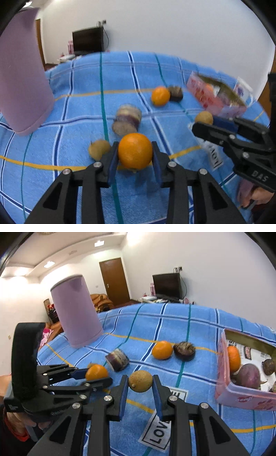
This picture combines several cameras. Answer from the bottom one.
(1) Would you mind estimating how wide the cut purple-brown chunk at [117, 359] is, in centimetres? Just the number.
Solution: 3.6
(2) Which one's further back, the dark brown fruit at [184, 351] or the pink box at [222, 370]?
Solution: dark brown fruit
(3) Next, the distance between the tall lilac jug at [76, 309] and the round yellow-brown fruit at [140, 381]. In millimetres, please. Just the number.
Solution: 283
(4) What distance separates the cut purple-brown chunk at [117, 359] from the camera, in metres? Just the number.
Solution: 0.193
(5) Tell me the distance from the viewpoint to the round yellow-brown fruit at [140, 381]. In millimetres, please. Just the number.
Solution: 106
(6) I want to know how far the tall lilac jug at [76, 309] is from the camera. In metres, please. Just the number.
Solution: 0.253
